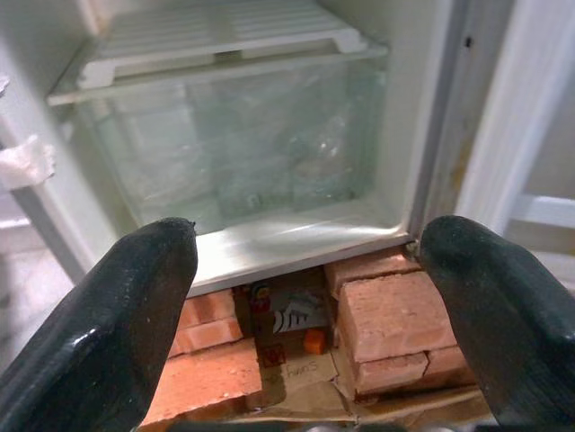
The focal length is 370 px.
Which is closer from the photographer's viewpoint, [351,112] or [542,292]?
[542,292]

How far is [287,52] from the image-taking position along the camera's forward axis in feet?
1.261

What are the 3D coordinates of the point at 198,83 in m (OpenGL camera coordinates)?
(-0.095, 0.138, -0.379)

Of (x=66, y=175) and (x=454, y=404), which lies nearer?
(x=66, y=175)

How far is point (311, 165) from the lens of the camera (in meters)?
0.491

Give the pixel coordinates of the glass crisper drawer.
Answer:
(234, 149)

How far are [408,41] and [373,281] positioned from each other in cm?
28.6

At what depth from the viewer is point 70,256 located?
1.228ft

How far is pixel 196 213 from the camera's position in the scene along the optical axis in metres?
0.490

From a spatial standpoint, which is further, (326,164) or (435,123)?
(326,164)

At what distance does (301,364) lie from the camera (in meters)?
0.592

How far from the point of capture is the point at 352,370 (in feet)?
1.662

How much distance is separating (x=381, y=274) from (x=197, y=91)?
0.322 m

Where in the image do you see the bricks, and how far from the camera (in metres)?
[386,315], 0.447 metres

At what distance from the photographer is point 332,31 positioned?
368 millimetres

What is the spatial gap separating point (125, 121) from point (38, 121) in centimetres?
7.7

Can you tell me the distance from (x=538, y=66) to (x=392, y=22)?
18.4 centimetres

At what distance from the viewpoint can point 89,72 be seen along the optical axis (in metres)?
0.342

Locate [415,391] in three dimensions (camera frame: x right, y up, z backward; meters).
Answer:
(0.175, -0.243, -0.510)
